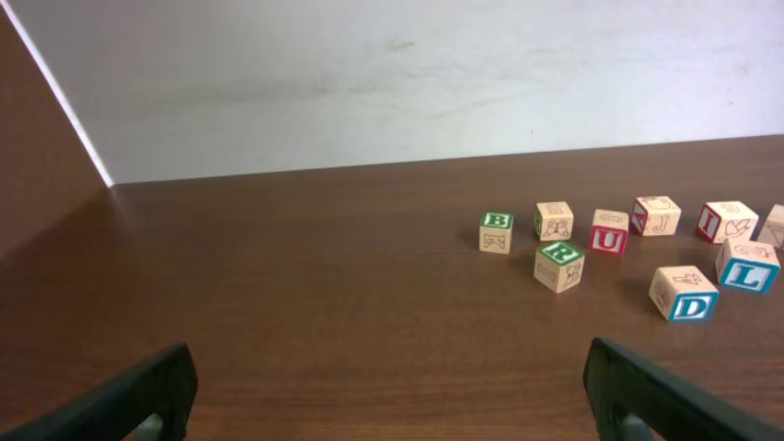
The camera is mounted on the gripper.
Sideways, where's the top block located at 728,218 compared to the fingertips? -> right by 12.2 inches
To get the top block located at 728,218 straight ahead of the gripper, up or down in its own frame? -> down
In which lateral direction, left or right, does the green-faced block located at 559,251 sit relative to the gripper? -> right
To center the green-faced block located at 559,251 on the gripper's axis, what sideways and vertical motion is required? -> right by 5.7 inches, down by 4.1 inches
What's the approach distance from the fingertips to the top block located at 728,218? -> 10.1 inches
